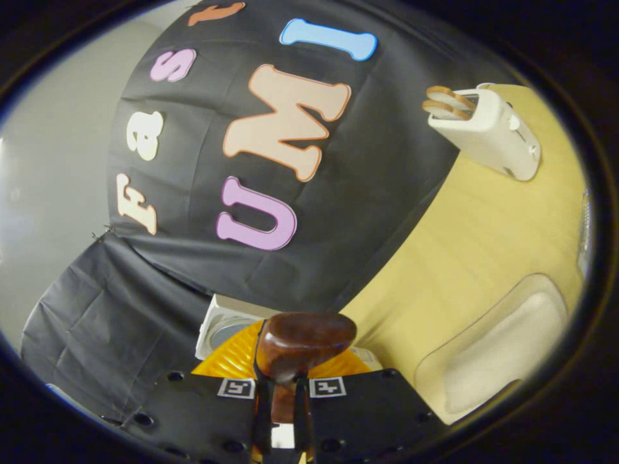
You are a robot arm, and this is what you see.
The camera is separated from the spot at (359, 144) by 52.6 centimetres.
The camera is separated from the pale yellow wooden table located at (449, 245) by 39.5 centimetres.
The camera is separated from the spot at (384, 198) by 59.8 centimetres.
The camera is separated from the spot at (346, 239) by 68.1 centimetres.
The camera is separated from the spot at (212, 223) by 71.2 centimetres.
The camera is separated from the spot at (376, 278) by 62.2 centimetres.
